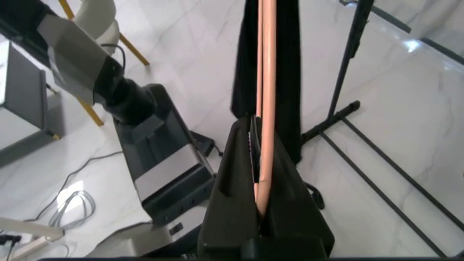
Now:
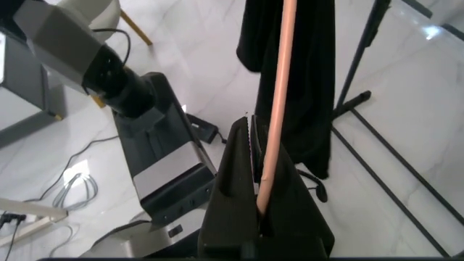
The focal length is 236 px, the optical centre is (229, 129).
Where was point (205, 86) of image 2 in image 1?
[201, 102]
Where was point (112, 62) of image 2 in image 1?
[116, 69]
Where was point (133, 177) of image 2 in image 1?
[135, 180]
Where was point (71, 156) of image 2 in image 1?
[68, 175]
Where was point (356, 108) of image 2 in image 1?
[347, 117]
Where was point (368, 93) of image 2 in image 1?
[357, 103]
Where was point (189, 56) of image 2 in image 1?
[185, 74]
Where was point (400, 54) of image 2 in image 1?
[385, 66]
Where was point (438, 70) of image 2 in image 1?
[421, 80]
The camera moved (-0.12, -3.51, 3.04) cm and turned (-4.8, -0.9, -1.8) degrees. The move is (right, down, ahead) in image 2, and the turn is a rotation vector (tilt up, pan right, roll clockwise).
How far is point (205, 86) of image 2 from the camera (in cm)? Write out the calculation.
Match in image 1: (201, 102)
Lens distortion: small
With the camera's turn undone = (201, 102) rotated by (4.8, 0.9, 1.8) degrees = (206, 81)
Shift in y = 81 - 86 = -5 px, too small to triangulate
Estimated depth ≈ 137.0 cm
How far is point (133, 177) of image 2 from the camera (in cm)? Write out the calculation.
Match in image 1: (135, 180)
Lens distortion: small
With the camera's turn undone = (135, 180) rotated by (4.8, 0.9, 1.8) degrees = (139, 157)
Shift in y = 157 - 177 = -20 px
Pixels from centre = 157 - 129 = 28 px
Depth = (focal length * move down - pixels from centre * move ahead) / shift = (236 * (-3.51) - 28 * 3.04) / (-20) = (-828.36 - 85.12) / (-20) = -913.48 / (-20) = 45.7 cm
